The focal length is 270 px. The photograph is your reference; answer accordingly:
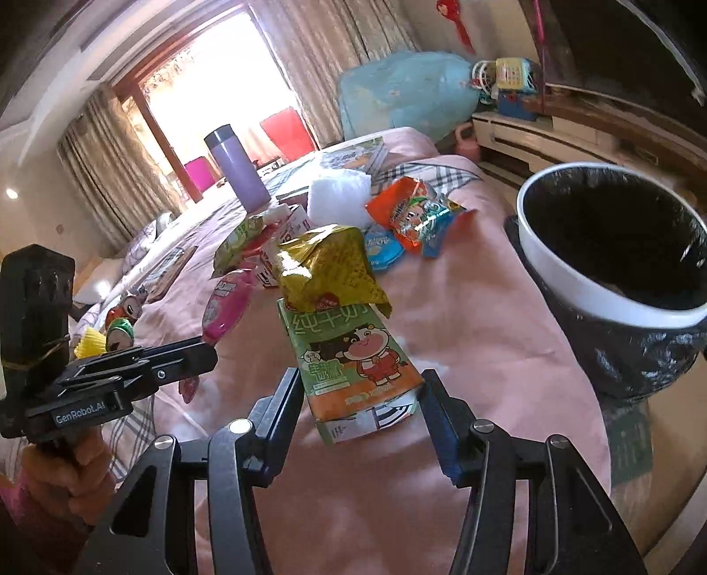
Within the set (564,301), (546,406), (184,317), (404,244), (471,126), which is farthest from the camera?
(471,126)

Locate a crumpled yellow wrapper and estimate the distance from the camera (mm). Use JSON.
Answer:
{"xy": [327, 266], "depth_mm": 129}

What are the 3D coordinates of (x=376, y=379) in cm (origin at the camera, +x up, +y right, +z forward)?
(-2.9, 0.8, 10.4)

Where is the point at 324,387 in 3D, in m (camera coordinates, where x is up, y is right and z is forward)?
(-0.033, -0.013, 0.103)

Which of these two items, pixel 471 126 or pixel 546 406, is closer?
pixel 546 406

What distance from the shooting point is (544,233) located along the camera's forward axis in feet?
0.630

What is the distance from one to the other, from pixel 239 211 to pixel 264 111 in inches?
87.16

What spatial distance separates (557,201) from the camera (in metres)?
0.185

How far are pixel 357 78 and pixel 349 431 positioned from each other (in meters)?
1.910

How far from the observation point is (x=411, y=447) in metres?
0.109

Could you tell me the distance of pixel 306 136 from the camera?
2303 millimetres

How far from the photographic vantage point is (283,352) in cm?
18.6

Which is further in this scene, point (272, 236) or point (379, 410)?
point (272, 236)

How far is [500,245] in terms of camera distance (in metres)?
0.164

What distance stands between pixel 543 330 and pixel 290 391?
12.6 centimetres

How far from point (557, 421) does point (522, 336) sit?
4.9cm

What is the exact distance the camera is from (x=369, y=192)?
227mm

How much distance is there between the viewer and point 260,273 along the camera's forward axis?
23.8 centimetres

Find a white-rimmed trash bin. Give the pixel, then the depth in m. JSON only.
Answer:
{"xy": [570, 279], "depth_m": 0.110}
